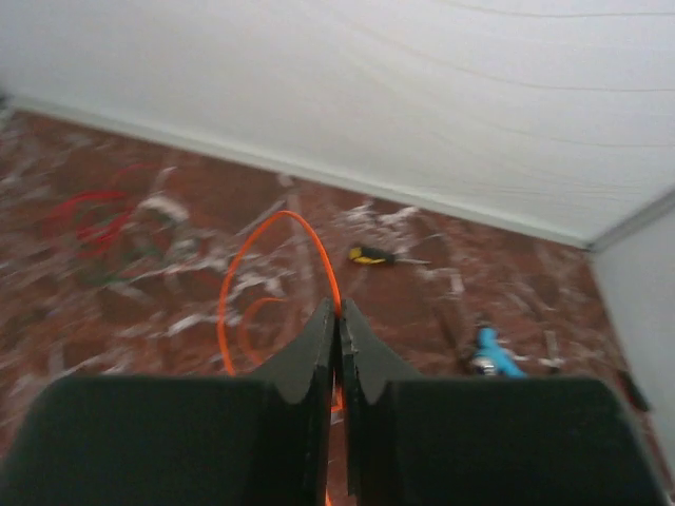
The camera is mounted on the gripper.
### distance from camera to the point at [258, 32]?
53.2cm.

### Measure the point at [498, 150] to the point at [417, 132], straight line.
14.9cm.

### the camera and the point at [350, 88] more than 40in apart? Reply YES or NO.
NO.

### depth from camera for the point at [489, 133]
66.8cm.

